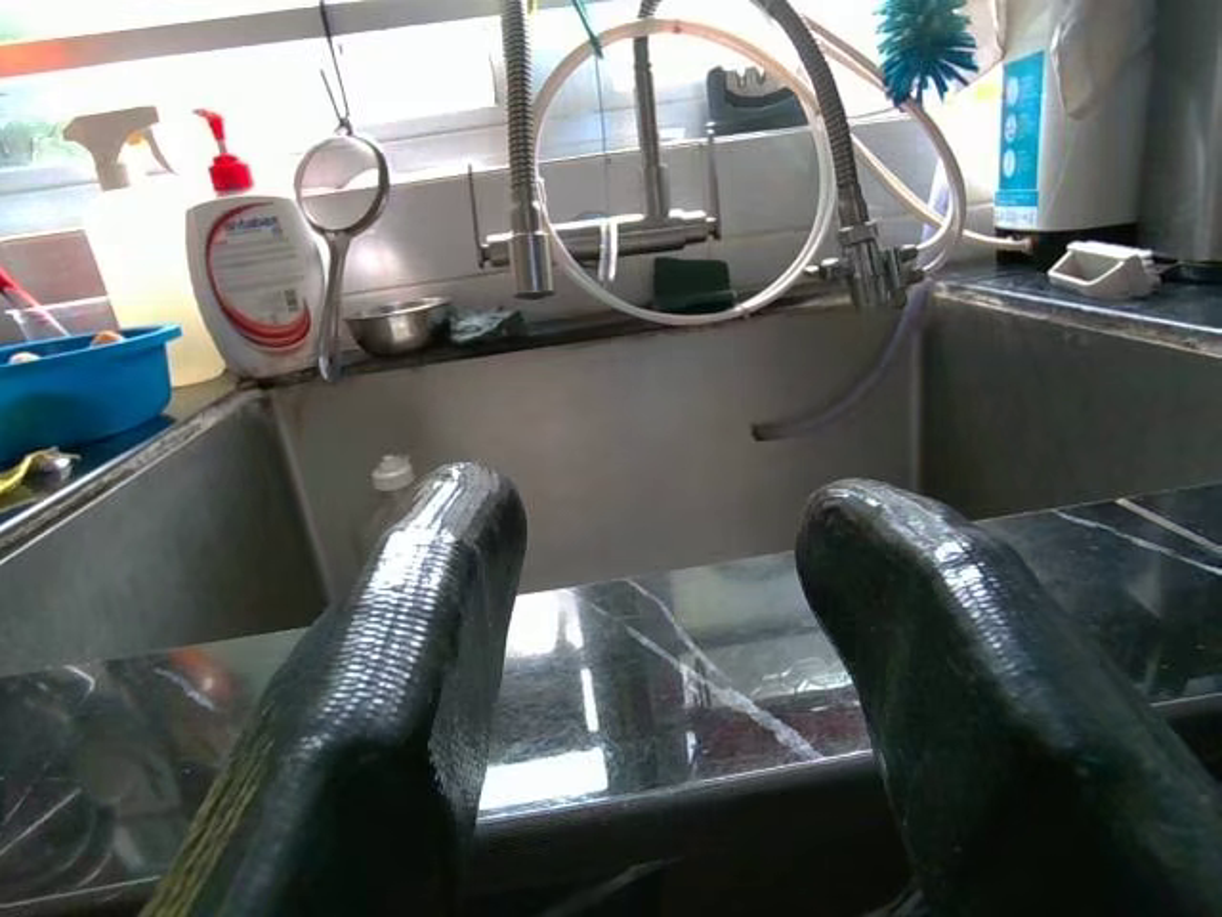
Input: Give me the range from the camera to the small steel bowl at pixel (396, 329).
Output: 57.7 centimetres
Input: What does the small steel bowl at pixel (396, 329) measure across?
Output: 3.8 centimetres
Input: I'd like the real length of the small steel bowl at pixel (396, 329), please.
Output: 7.1 centimetres
